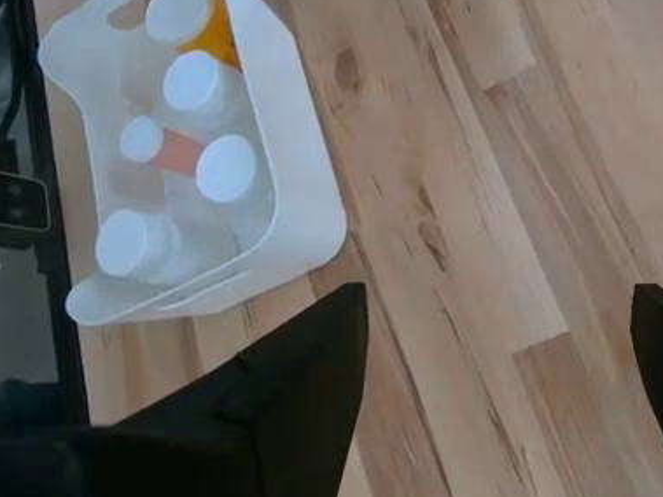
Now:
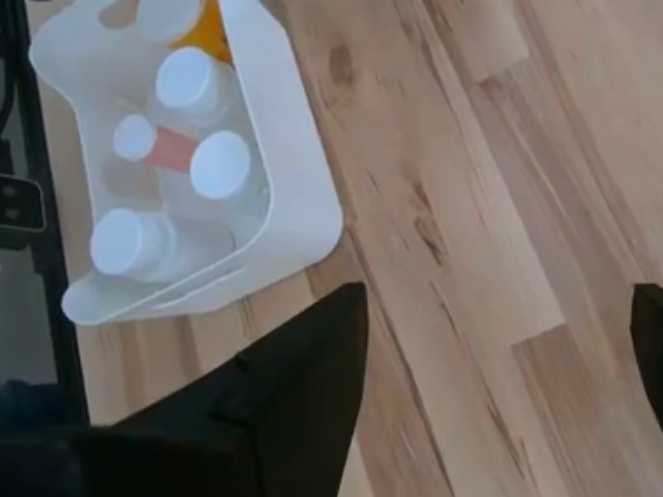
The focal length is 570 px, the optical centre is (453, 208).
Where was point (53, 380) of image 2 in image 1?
[53, 379]
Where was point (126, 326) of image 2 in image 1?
[129, 326]
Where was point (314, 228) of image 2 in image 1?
[317, 232]
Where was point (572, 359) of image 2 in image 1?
[574, 368]
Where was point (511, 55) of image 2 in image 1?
[517, 63]
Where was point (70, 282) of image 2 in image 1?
[74, 283]
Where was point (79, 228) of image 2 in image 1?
[84, 229]
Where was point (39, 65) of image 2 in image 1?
[46, 65]
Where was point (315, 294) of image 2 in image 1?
[316, 295]
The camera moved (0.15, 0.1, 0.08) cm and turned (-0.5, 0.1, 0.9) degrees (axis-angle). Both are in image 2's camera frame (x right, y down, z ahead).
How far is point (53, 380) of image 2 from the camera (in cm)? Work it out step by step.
In image 1: (53, 379)
Lens distortion: small
With the camera's turn undone = (53, 379) rotated by (0.5, -0.1, -0.9) degrees = (55, 380)
Shift in x = 55 − 53 = 2 px, too small to triangulate
Depth by eye ≈ 39.2 cm
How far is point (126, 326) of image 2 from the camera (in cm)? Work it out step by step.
In image 1: (129, 326)
Lens distortion: small
With the camera's turn undone = (129, 326) rotated by (0.5, -0.1, -0.9) degrees = (130, 326)
Shift in x = 130 − 126 = 4 px, too small to triangulate
Depth by eye ≈ 37.8 cm
